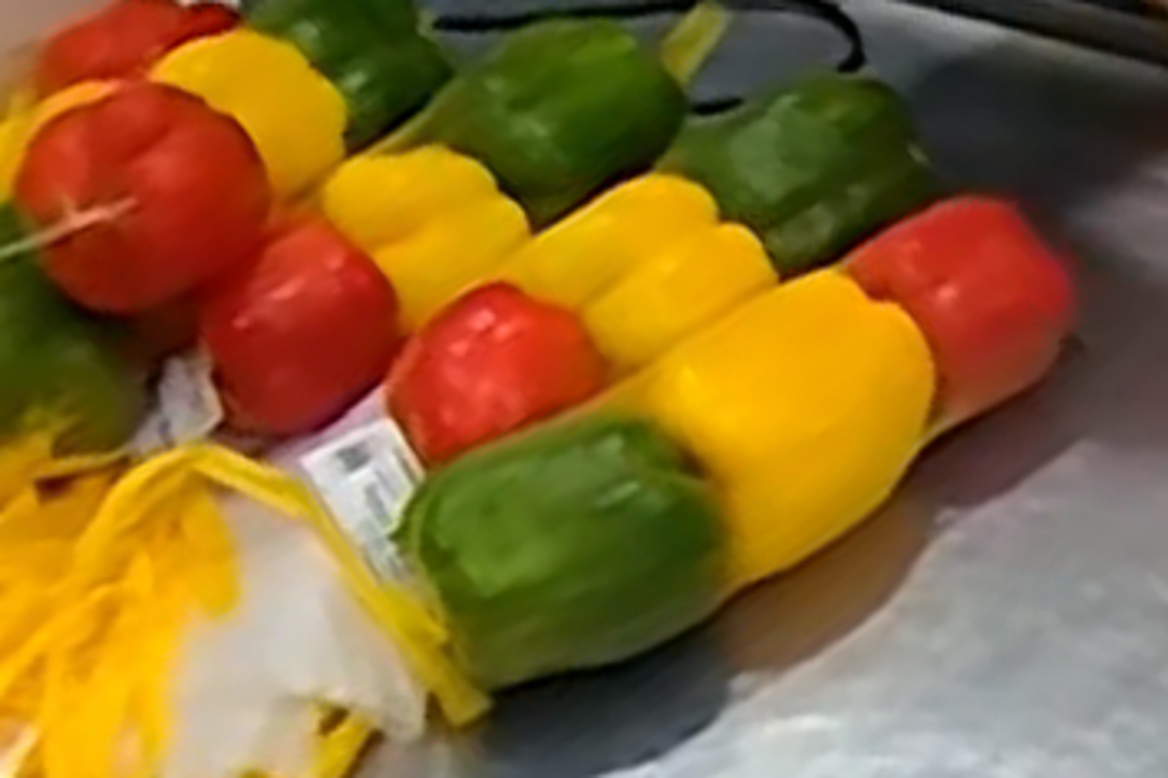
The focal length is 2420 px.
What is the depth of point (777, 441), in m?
0.867
